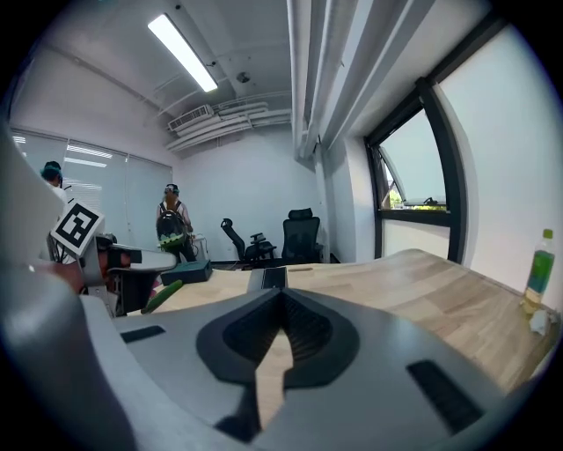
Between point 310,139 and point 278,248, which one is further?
point 278,248

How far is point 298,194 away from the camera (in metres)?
2.34

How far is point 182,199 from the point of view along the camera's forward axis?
253.6 cm

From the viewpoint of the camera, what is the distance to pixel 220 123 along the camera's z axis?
1.88m

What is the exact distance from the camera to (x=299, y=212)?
5.929ft

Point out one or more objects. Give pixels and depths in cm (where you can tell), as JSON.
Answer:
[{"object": "telephone", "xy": [274, 278], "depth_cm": 37.9}, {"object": "person", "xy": [171, 224]}]

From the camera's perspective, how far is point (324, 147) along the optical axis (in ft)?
6.13

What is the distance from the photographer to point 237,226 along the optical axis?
2491 millimetres

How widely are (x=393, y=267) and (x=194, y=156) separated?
3.53 metres

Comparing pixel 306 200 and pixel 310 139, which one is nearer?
pixel 310 139

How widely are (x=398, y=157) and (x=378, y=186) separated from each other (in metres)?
0.35

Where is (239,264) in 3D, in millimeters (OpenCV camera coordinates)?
(-809, 809, 2489)

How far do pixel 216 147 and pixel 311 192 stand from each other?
2164mm

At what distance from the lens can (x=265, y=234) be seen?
8.065 ft

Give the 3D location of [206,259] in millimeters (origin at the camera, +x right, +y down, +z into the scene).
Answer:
(-1265, 608, 2043)

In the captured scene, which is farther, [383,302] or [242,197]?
[242,197]

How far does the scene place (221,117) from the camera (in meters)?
1.85

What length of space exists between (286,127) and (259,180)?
3.885 ft
